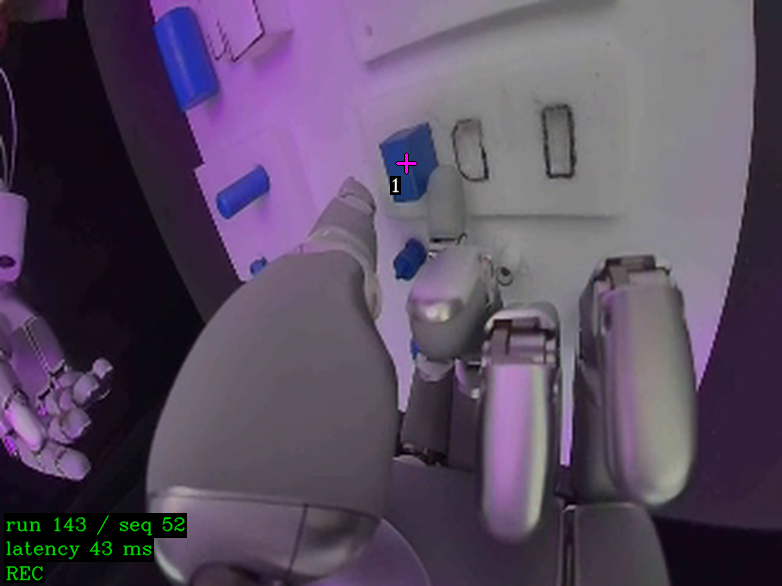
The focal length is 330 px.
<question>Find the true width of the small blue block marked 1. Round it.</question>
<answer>That'd be about 1in.</answer>
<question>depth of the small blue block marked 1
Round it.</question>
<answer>5in.</answer>
